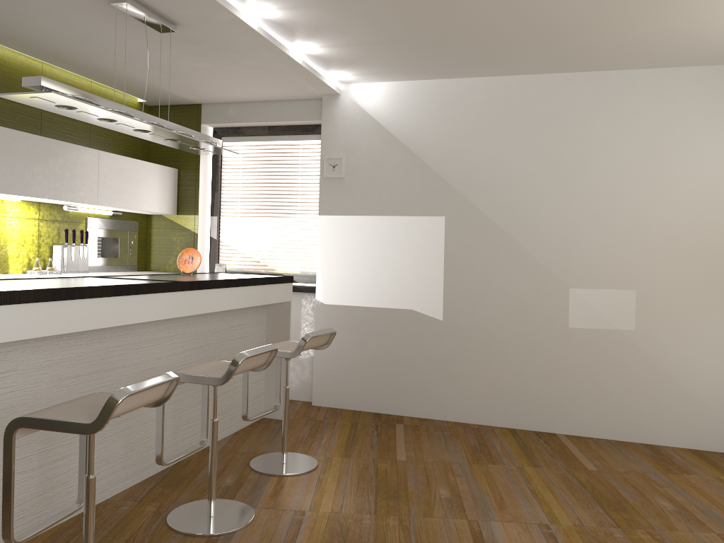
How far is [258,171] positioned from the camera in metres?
5.89

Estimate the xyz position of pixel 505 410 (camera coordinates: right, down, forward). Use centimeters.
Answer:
(113, 109, 493)

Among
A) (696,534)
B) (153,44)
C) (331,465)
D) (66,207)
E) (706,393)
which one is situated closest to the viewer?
(696,534)

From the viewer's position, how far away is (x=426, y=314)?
16.8 feet

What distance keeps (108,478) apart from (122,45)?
109 inches

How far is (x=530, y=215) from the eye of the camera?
4848 millimetres

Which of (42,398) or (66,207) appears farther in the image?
(66,207)

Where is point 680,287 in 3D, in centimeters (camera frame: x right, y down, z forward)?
(231, 12, 454)

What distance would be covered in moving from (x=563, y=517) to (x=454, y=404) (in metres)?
1.84

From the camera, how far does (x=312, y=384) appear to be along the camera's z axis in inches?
218

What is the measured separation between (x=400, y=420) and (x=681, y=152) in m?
2.91

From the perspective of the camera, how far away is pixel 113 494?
3.31 metres

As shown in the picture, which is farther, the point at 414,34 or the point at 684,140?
the point at 684,140

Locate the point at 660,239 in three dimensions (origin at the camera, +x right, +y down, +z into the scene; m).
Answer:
(2.18, -0.23, 4.57)

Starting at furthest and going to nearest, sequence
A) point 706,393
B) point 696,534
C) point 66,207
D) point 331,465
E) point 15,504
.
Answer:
point 66,207 → point 706,393 → point 331,465 → point 696,534 → point 15,504

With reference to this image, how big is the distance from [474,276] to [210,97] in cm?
281

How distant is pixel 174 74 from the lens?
4.88 metres

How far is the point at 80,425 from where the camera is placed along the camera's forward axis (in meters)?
2.04

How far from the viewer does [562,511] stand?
3.32 meters

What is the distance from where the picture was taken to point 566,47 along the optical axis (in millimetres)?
4199

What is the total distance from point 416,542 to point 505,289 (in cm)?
247

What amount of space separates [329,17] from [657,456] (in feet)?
11.9

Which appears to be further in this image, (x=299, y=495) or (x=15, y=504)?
(x=299, y=495)
